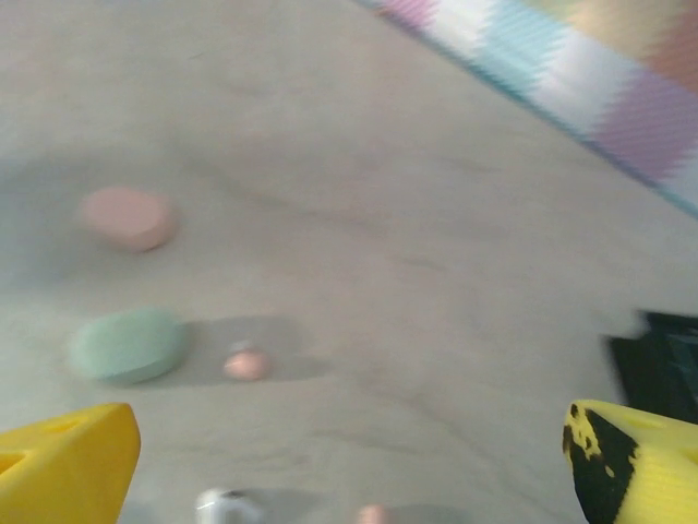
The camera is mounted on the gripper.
To turn away from the white earbud @ <224, 507>, should the wrist camera pan right or left?
1. right 2. left
-> 1
If I add a logo on one half, which half keeps it off the white earbud @ <224, 507>, right or left?
1. right 2. left
-> 1
With respect to the pink earbud @ <247, 364>, does a rightward slide of the gripper in the camera image move it away from it or toward it?
1. away from it 2. toward it
-> 1
